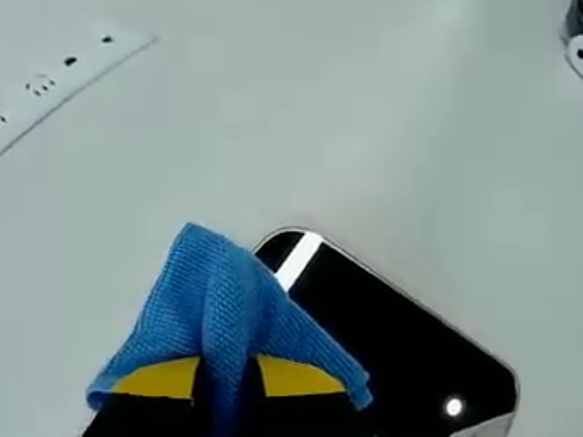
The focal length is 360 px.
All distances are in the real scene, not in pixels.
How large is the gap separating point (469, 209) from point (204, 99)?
17.8 centimetres

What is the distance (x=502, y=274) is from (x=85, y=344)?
224 millimetres

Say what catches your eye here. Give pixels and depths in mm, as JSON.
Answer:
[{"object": "blue knitted cleaning cloth", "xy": [223, 337], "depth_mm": 111}]

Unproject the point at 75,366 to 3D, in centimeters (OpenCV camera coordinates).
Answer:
(-8.8, 6.6, 12.4)

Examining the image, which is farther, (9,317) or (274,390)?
(9,317)

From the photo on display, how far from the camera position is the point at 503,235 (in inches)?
7.95

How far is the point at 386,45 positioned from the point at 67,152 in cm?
26.0

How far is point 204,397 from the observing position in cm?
9.9

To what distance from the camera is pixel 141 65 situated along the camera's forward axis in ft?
0.702

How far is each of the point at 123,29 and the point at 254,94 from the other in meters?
0.129

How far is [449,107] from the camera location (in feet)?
0.821

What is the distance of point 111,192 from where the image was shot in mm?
166

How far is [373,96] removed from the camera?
23.7 centimetres

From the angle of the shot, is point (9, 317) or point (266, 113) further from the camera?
point (266, 113)

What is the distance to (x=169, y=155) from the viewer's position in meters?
0.183

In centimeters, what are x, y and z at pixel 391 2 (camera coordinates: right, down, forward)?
(12.0, -22.6, 32.7)

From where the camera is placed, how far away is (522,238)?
20.5 centimetres
